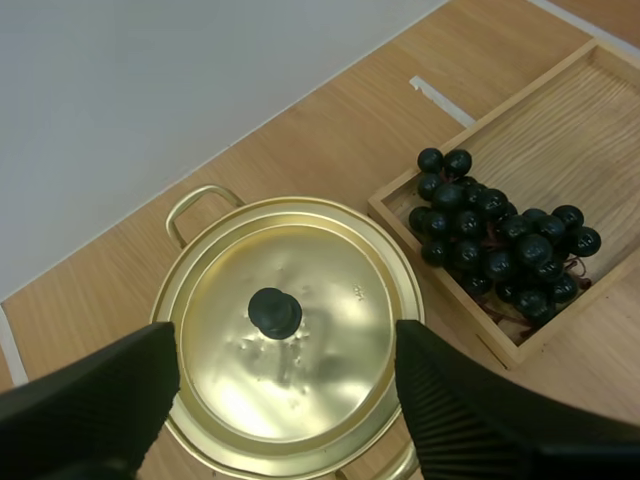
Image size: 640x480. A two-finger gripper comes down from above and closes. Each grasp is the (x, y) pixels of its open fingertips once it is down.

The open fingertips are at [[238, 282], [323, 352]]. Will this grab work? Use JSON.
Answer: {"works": true}

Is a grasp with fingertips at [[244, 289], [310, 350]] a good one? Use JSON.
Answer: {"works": true}

